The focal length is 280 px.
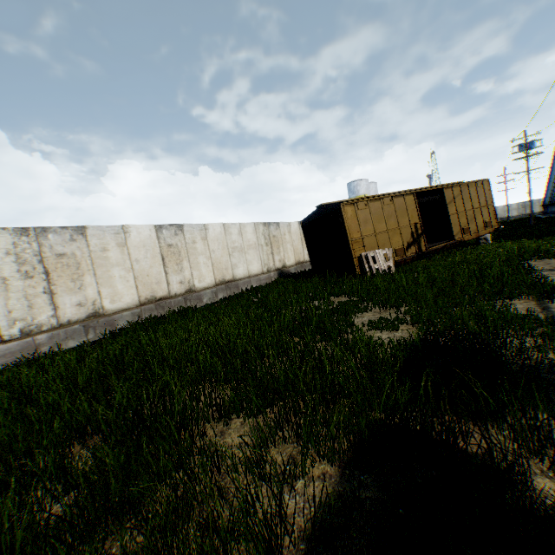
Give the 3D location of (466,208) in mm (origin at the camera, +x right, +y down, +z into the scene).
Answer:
(11362, -4134, 16641)

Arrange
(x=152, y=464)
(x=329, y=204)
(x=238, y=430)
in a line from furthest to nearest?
(x=329, y=204) → (x=238, y=430) → (x=152, y=464)

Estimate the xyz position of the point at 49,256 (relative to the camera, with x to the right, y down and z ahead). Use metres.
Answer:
(-6.63, -0.62, 8.08)

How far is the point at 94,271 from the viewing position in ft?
29.5

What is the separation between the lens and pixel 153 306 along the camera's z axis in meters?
10.4

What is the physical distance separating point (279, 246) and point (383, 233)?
657cm

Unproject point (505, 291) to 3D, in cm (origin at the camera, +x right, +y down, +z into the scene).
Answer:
(534, 34, 652)

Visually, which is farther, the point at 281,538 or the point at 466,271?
the point at 466,271

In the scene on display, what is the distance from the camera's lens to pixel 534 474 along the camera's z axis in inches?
83.3

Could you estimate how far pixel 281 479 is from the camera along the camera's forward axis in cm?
238

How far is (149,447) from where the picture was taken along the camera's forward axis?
305 cm

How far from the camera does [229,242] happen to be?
14.0m

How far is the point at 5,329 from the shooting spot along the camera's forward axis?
7.21 metres

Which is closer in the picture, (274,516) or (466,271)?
(274,516)

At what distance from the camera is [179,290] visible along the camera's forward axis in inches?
452

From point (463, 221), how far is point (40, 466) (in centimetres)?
1976

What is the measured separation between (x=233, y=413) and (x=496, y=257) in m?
10.8

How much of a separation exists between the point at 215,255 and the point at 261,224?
13.7ft

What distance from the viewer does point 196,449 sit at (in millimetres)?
3055

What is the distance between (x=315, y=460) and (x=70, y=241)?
9.38 meters

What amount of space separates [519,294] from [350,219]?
22.5 ft

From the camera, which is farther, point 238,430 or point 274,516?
point 238,430

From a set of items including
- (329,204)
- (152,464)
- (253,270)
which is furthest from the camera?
(253,270)
